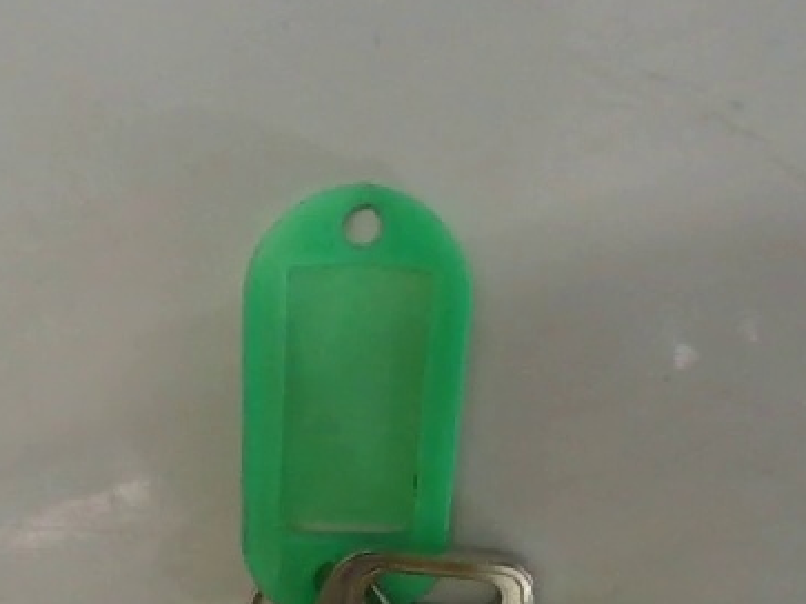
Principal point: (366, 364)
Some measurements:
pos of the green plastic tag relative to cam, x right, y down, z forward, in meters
-0.001, -0.008, 0.083
